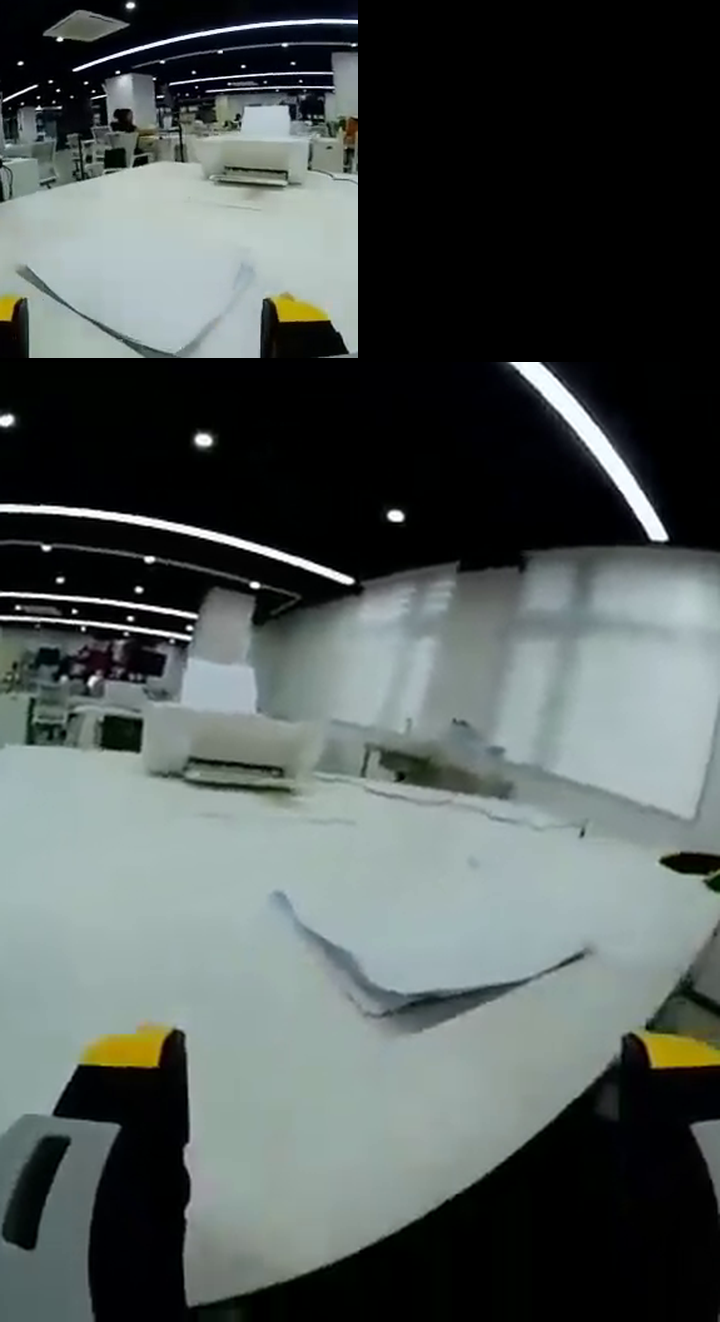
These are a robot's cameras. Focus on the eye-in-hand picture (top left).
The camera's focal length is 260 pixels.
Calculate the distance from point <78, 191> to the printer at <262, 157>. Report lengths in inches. 25.3 in
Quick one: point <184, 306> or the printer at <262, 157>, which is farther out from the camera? the printer at <262, 157>
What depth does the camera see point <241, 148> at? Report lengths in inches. 35.4 in
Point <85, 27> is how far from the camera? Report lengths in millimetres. 3107 mm
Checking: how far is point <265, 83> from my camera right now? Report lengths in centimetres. 530.1 cm
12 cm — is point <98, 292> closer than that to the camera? nope
